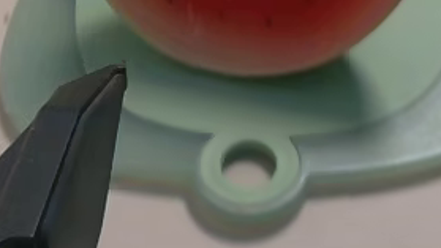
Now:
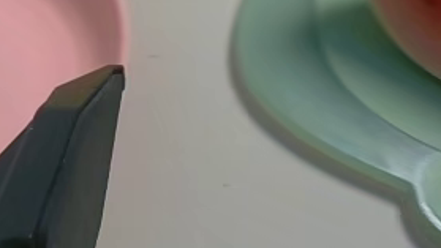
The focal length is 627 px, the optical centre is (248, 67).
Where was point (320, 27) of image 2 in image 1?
[82, 52]
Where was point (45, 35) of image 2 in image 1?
out of view
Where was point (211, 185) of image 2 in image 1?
out of view
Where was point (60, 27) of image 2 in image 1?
out of view
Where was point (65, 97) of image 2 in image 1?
on the gripper
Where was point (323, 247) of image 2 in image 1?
out of view
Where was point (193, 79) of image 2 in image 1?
out of view
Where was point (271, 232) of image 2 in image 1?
out of view
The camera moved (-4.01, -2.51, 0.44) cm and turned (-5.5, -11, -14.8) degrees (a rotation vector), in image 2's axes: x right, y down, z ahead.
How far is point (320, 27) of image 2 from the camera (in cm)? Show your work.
Same point in image 1: (82, 52)
Lens distortion: small
With the camera's turn undone = (82, 52) rotated by (5.5, 11, 14.8) degrees = (221, -33)
Disparity in x = 221 - 320 = -99 px
Pixels from centre = 221 - 248 = -27 px
Depth = (focal length · move right - pixels from centre · move ahead) / disparity = (627 · (-4.01) - (-27) · 0.44) / (-99) = (-2514.27 - (-11.88)) / (-99) = -2502.39 / (-99) = 25.3 cm
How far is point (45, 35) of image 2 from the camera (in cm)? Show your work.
Same point in image 1: out of view, so can't triangulate
Depth by eye ≈ 25.7 cm
